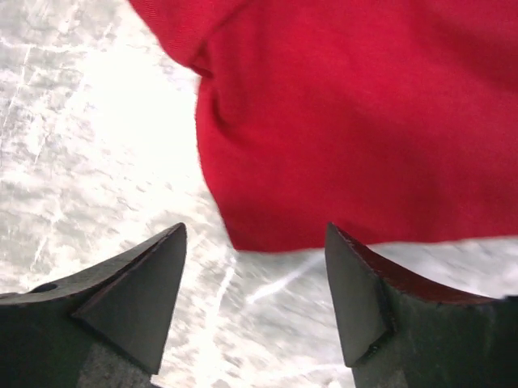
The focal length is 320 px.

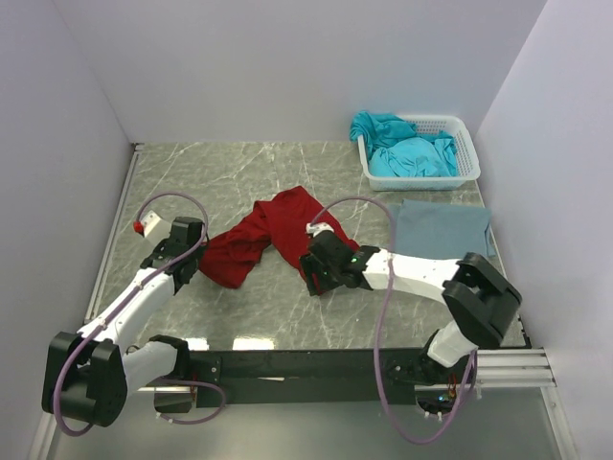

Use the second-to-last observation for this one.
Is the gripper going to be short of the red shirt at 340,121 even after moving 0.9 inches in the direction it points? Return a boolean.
true

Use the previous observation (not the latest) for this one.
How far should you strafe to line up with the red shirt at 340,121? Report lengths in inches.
1.6 right

